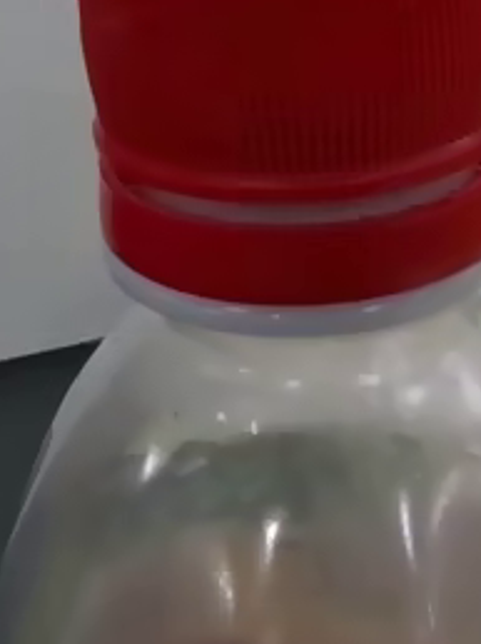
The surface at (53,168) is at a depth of 187 centimetres.
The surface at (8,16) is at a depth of 170 centimetres.
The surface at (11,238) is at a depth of 195 centimetres.
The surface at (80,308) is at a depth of 207 centimetres.
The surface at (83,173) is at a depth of 188 centimetres.
